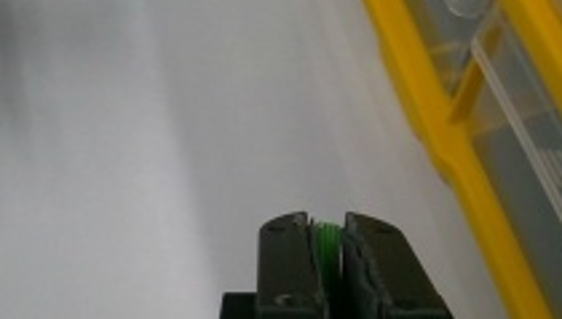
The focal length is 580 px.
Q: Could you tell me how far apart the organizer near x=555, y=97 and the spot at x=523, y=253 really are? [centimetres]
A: Approx. 9.2 centimetres
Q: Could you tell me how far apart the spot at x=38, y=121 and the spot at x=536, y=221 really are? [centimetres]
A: Approx. 25.3 centimetres
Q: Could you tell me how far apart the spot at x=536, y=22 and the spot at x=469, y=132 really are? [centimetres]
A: Approx. 9.1 centimetres
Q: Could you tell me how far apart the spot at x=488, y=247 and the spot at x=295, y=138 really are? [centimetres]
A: Approx. 10.9 centimetres
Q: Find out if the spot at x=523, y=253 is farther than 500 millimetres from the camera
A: No
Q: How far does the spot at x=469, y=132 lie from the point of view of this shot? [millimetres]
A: Approx. 268 millimetres
